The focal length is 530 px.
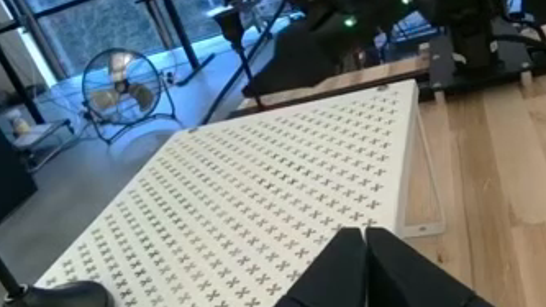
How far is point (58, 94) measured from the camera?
4.998 metres

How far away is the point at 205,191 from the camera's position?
365 mm

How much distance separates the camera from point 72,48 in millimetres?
5284

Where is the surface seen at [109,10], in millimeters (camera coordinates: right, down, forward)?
(-1499, -1314, 5051)

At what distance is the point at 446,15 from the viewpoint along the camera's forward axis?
639 mm

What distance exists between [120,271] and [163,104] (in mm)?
3897

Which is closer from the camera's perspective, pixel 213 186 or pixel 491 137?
pixel 213 186

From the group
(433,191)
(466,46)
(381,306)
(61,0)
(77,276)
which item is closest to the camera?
(381,306)

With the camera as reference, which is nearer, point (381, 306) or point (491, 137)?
point (381, 306)

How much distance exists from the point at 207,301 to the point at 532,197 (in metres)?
0.324

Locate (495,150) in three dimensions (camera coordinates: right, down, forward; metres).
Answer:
(0.232, -0.003, 0.534)

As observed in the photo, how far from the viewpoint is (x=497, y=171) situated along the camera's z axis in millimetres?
497

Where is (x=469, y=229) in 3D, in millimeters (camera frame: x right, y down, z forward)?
(168, 65, 440)

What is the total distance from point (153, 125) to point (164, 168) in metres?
3.716

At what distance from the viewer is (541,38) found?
668 mm

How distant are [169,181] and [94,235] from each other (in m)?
0.067

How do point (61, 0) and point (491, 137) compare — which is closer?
point (491, 137)

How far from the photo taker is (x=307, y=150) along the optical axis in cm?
36.6

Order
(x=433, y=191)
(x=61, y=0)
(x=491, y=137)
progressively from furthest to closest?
(x=61, y=0) > (x=491, y=137) > (x=433, y=191)

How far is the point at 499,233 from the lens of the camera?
0.422 m

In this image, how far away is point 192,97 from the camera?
4.151 m

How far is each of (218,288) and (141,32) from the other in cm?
511.7

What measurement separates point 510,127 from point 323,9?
241mm
